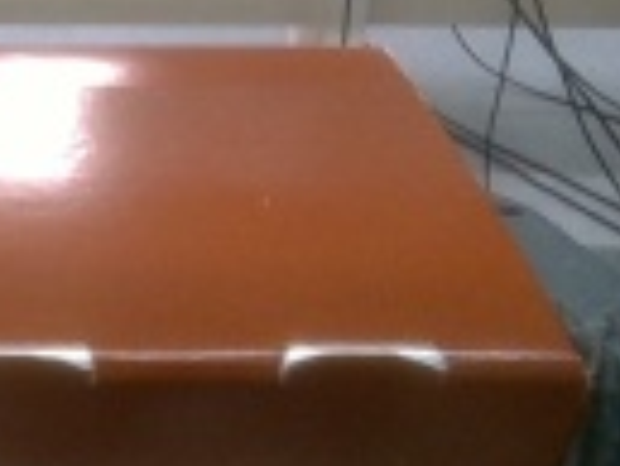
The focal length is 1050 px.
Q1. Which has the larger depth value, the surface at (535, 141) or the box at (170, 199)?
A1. surface at (535, 141)

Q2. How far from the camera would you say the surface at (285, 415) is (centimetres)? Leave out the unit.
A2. 7.3

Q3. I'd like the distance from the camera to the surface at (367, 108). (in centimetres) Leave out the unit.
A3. 10.3

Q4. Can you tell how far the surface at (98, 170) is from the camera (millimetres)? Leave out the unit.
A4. 86

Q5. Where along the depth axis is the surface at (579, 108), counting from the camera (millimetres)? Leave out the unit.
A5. 2011

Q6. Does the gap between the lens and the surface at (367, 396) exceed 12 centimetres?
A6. no

